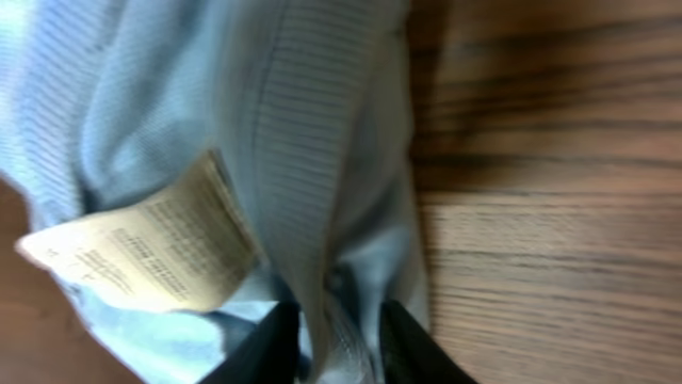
What is the Euclidean distance between point x=216, y=69 and point x=676, y=134 in millimeters? Return JSON. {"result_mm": 106}
If I'm looking through this camera, how far away is point x=375, y=346 in millimeters? Return JSON. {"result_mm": 108}
How far does the camera sit from point x=646, y=210 in millimeters? Return JSON. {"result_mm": 89}
What's the distance from my viewpoint to point x=578, y=67 in millimeters? Return JSON. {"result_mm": 80}
In three-dimensional space, how far apart are point x=363, y=237 and point x=375, y=346 in millimeters? Return JSON. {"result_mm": 36}
I'd like the distance from the camera to point x=216, y=69. (in millimeters) Return JSON. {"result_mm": 75}
How far back from the lens is point x=363, y=237 in millimeters? Return JSON. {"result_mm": 103}
Depth estimate for point x=514, y=51, please. (in millimeters) Return JSON. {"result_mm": 84}
